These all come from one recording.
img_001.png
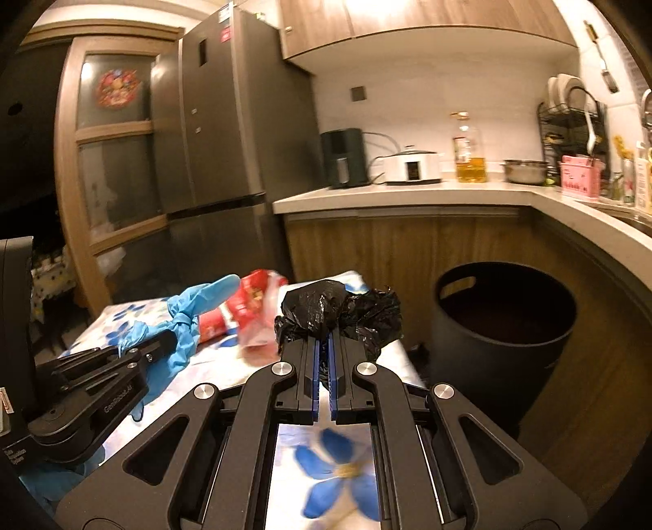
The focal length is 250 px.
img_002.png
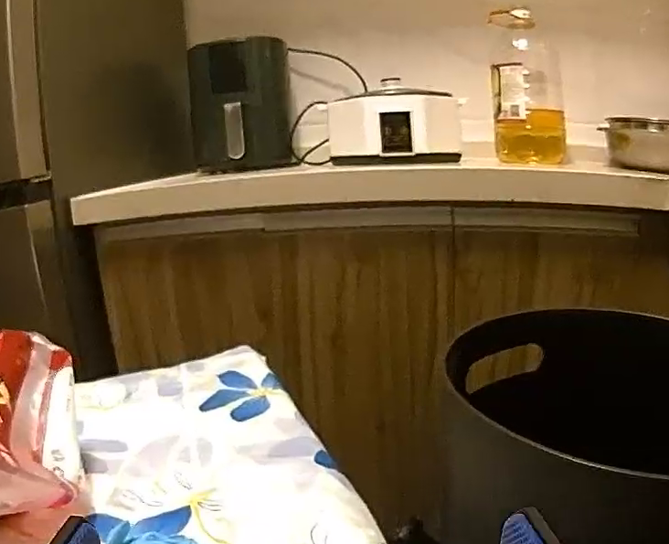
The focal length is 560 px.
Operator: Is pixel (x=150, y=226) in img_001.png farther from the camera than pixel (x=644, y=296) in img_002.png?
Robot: Yes.
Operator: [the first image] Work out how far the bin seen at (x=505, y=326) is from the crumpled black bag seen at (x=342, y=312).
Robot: 40.8 centimetres.
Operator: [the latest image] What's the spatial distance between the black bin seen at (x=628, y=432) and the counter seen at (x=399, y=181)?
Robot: 51.8 centimetres.
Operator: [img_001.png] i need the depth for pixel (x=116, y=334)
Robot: 39.8 centimetres.
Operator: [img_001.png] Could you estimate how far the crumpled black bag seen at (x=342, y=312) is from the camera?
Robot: 11.9 centimetres.
